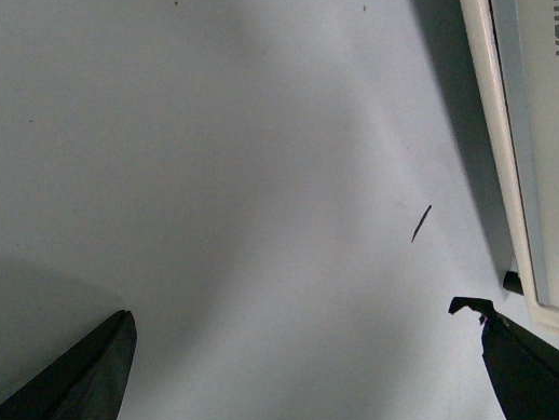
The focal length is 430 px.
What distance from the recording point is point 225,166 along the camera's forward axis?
0.364 ft

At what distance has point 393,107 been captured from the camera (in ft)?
0.541

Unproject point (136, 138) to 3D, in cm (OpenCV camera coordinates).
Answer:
(-3.1, -1.5, 9.2)

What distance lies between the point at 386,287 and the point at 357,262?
32 mm

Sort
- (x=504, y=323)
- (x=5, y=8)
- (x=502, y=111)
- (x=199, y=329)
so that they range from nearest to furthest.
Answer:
(x=5, y=8) < (x=504, y=323) < (x=199, y=329) < (x=502, y=111)

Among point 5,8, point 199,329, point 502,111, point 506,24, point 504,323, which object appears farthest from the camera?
point 502,111

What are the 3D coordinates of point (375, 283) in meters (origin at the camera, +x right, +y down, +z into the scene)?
(0.040, 0.031, 0.183)

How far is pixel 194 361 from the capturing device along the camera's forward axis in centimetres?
11.4

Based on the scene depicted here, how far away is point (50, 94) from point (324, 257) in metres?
0.101

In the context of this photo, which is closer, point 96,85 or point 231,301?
point 96,85

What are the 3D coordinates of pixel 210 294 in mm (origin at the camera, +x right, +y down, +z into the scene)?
(-18, 23, 114)

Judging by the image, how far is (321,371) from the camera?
0.165 metres

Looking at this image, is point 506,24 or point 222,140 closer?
point 222,140

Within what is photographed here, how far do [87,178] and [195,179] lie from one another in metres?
0.027

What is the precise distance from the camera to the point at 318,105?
0.439 feet

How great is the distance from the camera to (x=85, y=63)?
0.082 m

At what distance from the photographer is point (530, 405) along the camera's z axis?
8.4 centimetres

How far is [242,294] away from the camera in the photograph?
0.124 m

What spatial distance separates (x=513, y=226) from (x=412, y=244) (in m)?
0.067

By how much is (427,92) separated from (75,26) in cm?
14.4

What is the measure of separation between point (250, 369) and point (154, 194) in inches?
2.62

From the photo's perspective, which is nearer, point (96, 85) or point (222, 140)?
point (96, 85)

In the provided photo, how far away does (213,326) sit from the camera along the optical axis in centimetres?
11.7
